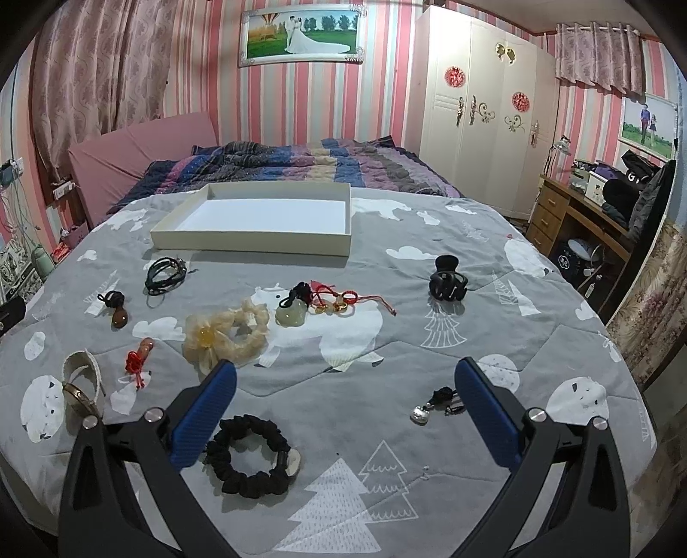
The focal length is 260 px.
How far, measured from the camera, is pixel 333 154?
1.967m

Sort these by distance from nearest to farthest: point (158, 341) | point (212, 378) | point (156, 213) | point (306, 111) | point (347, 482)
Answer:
point (212, 378) < point (347, 482) < point (158, 341) < point (156, 213) < point (306, 111)

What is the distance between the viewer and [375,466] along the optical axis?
6.19 inches

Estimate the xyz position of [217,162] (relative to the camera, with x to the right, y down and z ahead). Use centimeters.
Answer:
(-92.3, -86.8, 161.8)

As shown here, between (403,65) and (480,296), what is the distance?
2995 mm

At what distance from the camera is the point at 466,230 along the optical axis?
1.538 ft

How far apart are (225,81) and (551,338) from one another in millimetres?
3393

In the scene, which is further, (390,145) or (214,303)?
(390,145)

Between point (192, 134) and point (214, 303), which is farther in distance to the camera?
point (192, 134)

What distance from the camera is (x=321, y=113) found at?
246.5cm

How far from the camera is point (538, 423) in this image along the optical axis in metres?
0.056

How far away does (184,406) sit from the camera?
2.78 inches

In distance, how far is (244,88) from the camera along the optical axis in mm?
2201

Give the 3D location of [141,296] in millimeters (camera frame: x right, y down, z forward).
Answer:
(-268, 19, 274)

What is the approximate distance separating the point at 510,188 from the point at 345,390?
3001mm

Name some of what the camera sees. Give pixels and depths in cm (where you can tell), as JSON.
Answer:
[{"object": "small silver charm", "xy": [423, 412], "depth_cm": 19.3}, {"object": "striped duvet", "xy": [279, 165], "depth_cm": 161.7}, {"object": "empty white tray", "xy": [253, 242], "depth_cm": 35.6}, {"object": "wooden desk", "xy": [571, 214]}, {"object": "watch", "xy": [79, 381]}, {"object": "small red-knot charm", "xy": [137, 360], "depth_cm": 19.2}]

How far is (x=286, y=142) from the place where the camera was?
2.659 metres

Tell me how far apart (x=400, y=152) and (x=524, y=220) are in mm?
1689
